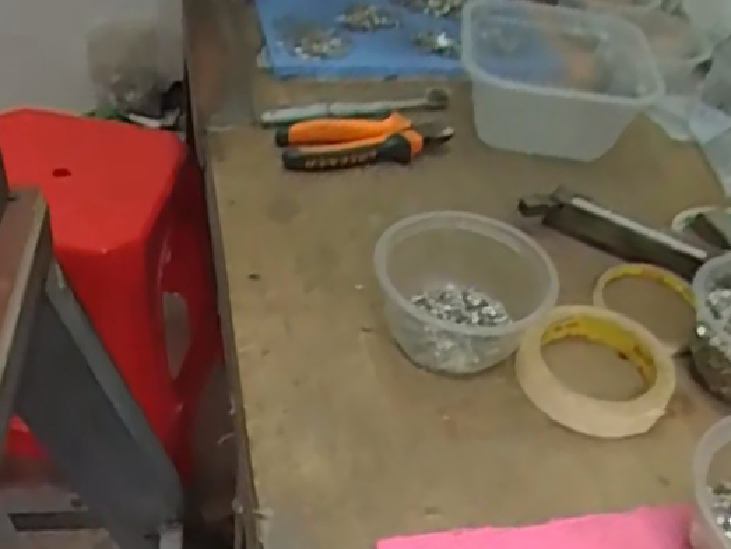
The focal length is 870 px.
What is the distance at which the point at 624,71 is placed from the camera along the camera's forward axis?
799mm

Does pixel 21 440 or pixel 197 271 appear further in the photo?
pixel 197 271

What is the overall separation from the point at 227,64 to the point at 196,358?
22.86 inches

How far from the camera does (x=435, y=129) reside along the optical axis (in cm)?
74.1

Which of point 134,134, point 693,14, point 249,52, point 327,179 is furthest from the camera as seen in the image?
point 134,134

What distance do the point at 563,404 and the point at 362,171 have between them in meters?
0.264

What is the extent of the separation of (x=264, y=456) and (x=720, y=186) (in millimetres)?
477

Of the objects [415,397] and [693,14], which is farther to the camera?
[693,14]

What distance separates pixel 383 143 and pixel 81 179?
0.523 meters

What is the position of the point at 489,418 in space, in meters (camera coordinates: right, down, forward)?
(0.076, 0.089, 0.533)

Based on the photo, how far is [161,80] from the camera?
1.572 metres

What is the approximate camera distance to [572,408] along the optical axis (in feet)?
1.716

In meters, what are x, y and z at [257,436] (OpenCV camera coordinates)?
(-0.062, 0.093, 0.497)

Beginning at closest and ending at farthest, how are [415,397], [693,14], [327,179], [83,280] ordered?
[415,397], [327,179], [693,14], [83,280]

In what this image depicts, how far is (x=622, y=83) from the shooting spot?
798 millimetres

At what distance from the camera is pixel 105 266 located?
100.6 cm

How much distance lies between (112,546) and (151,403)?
0.222 m

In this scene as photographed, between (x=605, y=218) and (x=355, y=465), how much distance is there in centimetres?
27.6

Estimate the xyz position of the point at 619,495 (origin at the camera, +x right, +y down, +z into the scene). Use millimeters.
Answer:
(145, 126, 496)

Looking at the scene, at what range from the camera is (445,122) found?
0.769 m

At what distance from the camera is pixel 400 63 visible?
2.705ft

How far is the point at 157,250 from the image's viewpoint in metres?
1.018

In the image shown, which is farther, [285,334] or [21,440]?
[21,440]
